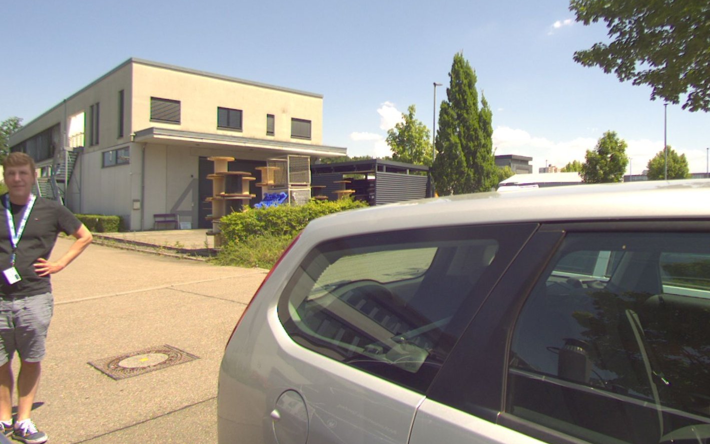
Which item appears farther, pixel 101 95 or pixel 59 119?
pixel 59 119

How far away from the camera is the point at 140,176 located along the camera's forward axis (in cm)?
2800

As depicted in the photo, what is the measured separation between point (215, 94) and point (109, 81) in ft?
20.6

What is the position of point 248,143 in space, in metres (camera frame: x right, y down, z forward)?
(-5.98, -4.29, 28.56)

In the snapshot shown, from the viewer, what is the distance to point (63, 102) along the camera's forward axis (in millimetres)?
39466

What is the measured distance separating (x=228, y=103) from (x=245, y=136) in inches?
85.5

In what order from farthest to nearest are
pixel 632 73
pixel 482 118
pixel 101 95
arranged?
pixel 101 95 → pixel 482 118 → pixel 632 73

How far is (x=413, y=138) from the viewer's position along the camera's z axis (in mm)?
33420

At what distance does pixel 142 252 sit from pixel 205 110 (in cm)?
1453

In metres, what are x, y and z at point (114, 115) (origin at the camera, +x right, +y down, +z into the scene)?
(-13.91, -6.05, 29.92)

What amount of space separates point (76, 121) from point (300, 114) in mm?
18337

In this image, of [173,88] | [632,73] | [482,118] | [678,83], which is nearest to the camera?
[678,83]

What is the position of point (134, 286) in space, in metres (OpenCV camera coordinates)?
(-4.05, 1.15, 9.65)

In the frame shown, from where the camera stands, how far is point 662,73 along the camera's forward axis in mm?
9440

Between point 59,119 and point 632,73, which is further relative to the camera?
point 59,119

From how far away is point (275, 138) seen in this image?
33113mm

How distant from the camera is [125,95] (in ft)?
93.0

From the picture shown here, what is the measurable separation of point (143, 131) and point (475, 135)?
17217 millimetres

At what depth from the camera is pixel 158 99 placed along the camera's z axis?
28.4m

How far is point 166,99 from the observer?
2864 cm

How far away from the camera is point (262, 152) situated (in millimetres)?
31152

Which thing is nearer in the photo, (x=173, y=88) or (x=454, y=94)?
(x=454, y=94)

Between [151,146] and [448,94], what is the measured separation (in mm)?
16627
